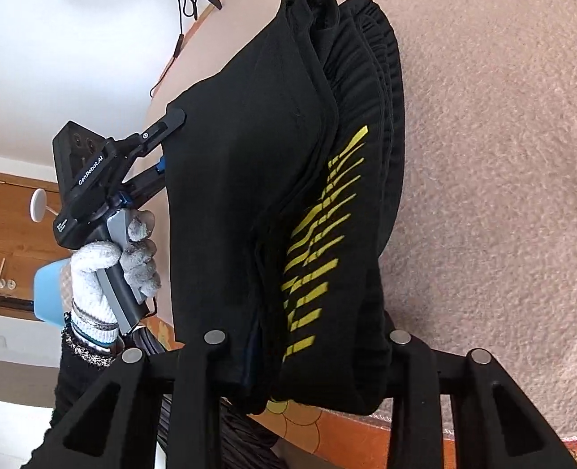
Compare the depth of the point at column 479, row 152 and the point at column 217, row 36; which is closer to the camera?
point at column 479, row 152

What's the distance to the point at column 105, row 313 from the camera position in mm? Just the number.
234

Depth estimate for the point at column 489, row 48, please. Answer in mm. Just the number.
76

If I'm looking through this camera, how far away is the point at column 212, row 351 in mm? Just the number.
77

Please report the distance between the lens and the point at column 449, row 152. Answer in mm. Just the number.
95

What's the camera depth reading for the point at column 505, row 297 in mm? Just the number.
76

